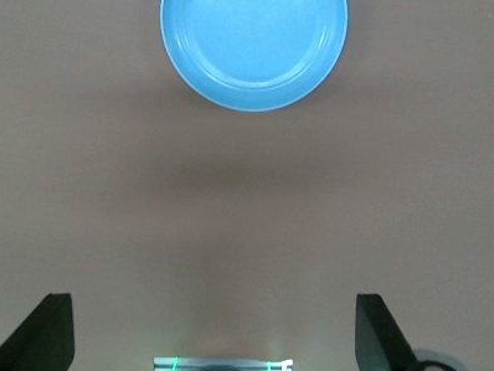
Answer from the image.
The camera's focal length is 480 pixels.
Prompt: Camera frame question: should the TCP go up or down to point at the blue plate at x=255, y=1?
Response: Up.

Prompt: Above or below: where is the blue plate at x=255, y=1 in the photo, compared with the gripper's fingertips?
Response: Above.

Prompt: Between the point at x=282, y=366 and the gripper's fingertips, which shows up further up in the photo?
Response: The gripper's fingertips.

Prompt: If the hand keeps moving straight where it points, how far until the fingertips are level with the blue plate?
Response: 0.369 meters.

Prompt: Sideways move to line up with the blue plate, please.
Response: 0.019 meters right.

